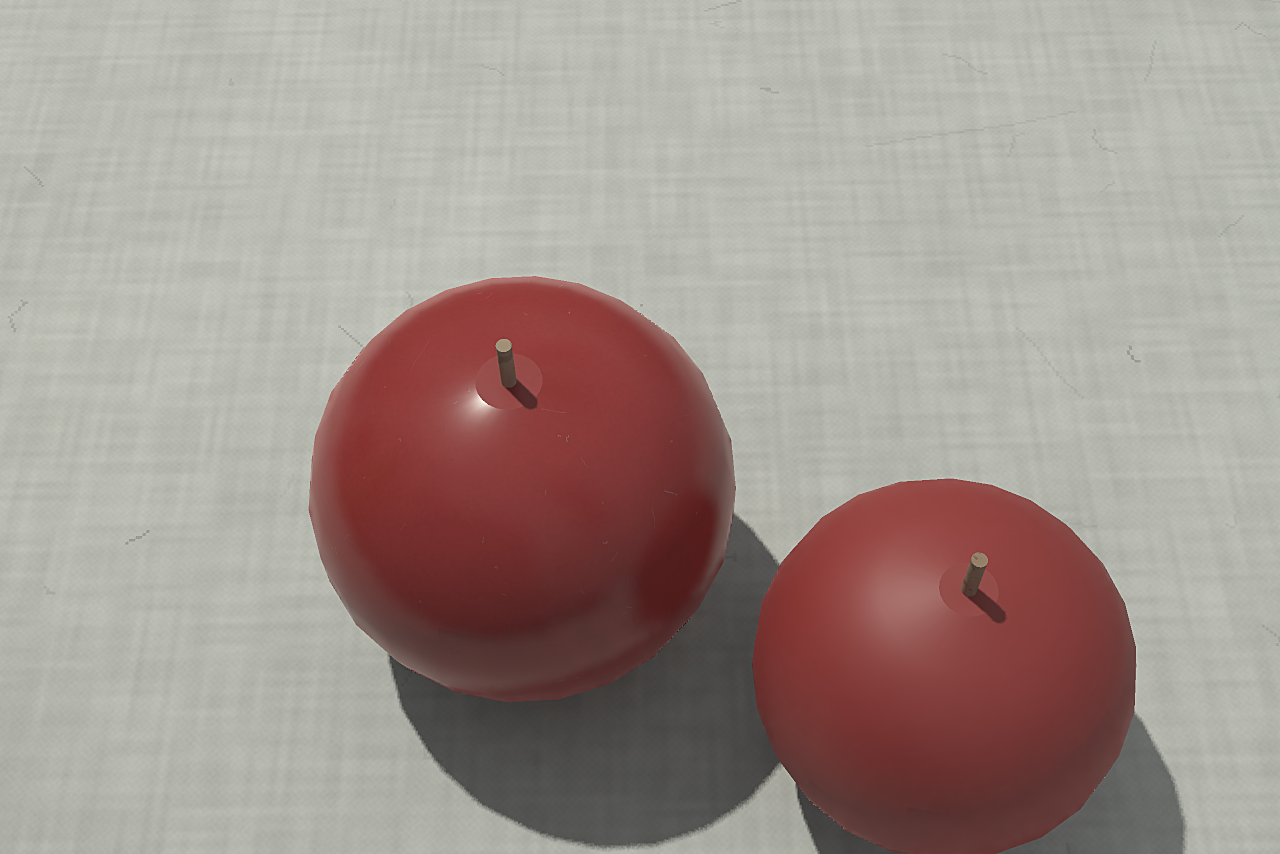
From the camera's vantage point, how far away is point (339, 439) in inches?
10.67

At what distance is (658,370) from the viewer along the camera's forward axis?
27.3 cm

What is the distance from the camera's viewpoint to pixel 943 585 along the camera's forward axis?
0.255 m

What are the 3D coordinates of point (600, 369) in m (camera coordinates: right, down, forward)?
(-0.006, -0.009, 0.266)

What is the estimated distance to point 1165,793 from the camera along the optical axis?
298 millimetres

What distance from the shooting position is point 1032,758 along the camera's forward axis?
0.251 meters

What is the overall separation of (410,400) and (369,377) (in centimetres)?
1.2

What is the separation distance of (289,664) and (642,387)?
9.6 centimetres

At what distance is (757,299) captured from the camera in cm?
35.7

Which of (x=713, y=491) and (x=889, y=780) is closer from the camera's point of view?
(x=889, y=780)

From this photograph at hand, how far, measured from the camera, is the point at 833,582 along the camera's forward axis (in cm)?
26.2

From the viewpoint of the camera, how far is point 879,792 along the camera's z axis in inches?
10.07

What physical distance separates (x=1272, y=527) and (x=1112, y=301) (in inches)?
2.38

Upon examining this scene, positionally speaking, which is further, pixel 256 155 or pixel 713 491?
pixel 256 155

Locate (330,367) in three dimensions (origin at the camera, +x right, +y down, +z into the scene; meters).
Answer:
(-0.066, -0.013, 0.349)

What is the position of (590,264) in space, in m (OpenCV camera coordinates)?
(-0.011, -0.036, 0.362)

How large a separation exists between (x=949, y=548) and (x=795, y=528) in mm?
71

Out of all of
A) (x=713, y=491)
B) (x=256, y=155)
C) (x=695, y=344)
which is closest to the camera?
(x=713, y=491)

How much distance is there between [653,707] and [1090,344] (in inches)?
4.91

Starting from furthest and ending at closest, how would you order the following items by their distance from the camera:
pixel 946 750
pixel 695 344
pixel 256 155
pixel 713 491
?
pixel 256 155
pixel 695 344
pixel 713 491
pixel 946 750

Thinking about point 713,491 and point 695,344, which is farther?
point 695,344

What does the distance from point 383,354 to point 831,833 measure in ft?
0.385

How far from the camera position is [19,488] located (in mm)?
334
